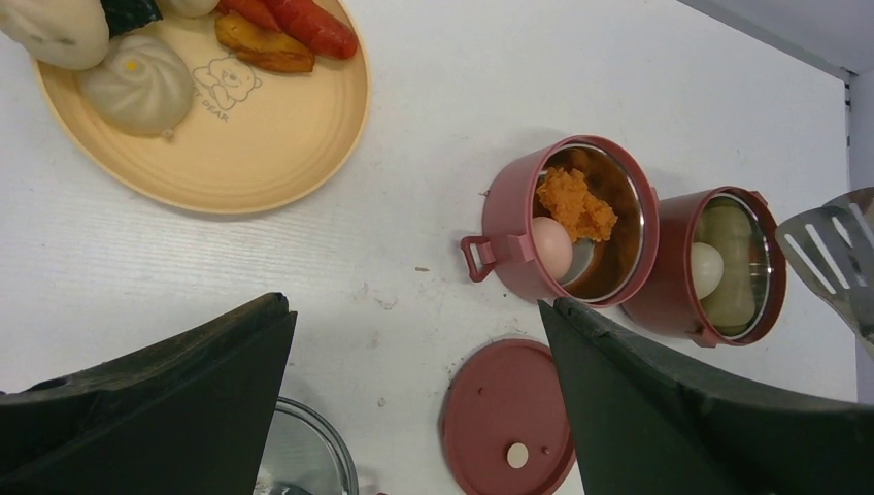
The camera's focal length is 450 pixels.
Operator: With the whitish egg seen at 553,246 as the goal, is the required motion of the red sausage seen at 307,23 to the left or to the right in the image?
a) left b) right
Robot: b) right
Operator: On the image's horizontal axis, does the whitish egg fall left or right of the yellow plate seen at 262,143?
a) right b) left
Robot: a) right
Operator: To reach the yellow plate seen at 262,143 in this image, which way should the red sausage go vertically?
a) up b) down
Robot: b) down
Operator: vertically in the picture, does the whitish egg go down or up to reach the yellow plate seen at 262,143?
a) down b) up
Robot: b) up
